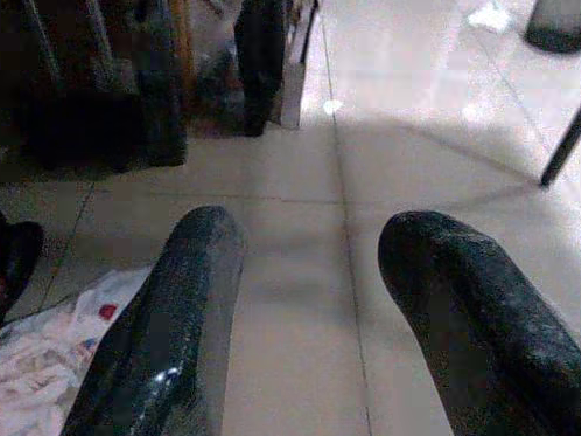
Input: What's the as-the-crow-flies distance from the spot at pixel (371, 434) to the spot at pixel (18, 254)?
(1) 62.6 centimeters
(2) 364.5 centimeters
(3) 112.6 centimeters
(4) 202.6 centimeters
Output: 1
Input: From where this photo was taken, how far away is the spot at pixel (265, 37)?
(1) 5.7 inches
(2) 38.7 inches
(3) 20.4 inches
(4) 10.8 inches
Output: 2
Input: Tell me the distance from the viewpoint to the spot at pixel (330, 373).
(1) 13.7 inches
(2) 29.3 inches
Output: 2
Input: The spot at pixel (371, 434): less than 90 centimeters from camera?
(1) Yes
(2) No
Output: 1
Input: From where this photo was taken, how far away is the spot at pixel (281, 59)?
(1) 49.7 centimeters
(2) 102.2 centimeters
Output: 2
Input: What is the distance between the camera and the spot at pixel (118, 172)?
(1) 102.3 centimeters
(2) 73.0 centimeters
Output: 1
